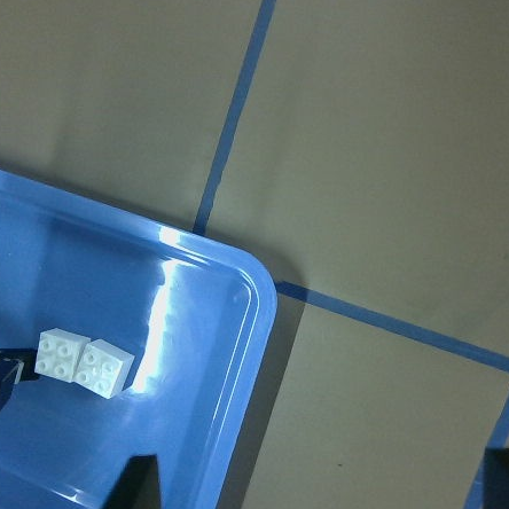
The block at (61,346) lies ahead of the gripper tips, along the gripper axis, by 9.3 inches.
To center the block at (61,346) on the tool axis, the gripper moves 6.9 inches left and 1.0 inches down.
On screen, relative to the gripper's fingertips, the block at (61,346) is higher.
